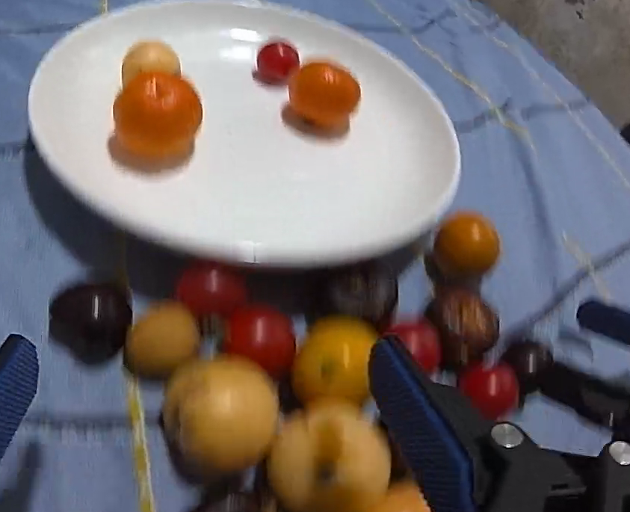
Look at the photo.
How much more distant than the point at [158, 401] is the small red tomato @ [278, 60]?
12.5cm.
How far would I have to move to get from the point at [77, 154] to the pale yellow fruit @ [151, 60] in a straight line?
7.0cm.
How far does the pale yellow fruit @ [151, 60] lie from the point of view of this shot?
22.9cm.
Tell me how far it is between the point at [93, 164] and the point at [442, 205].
18.0cm.
